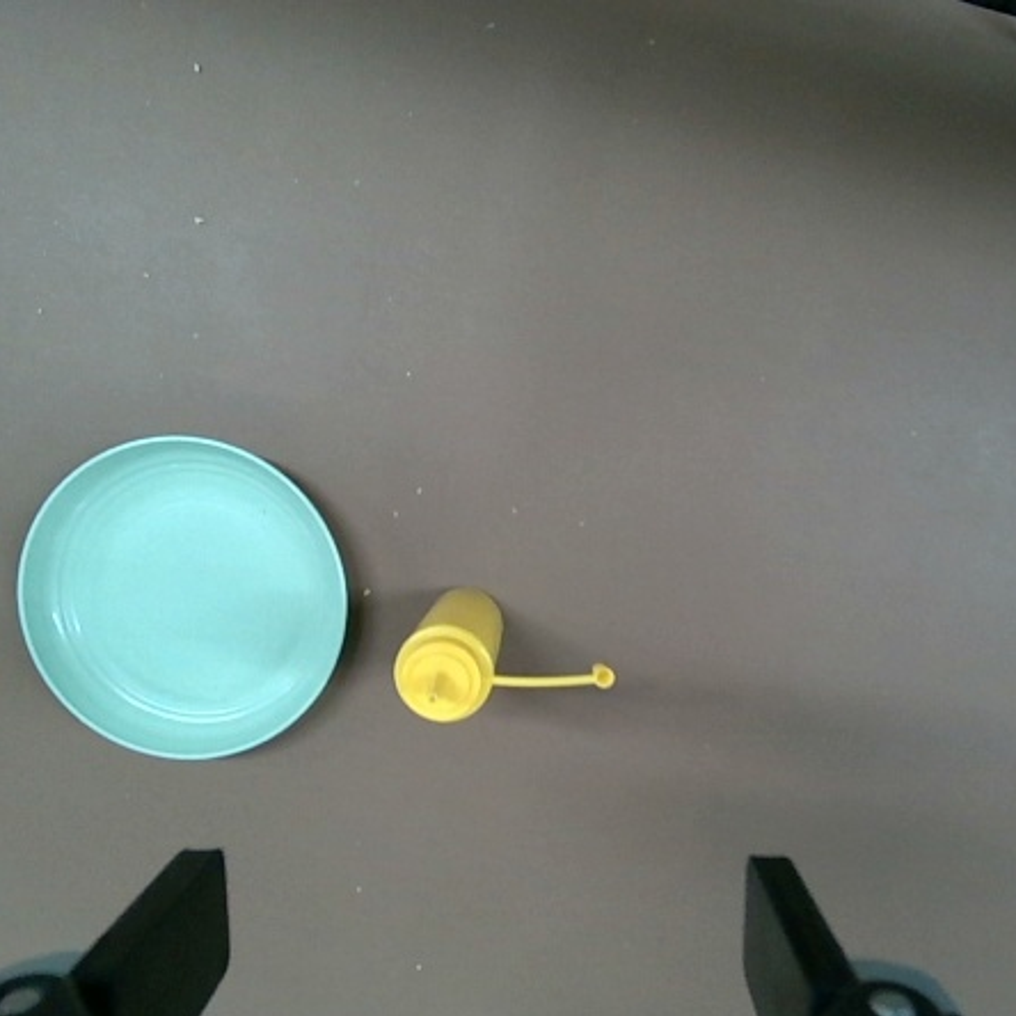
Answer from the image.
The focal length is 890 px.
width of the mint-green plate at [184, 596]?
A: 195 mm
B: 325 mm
A
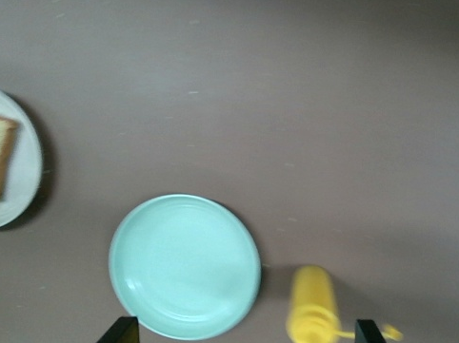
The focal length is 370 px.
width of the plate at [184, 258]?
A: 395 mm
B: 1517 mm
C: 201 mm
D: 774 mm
C
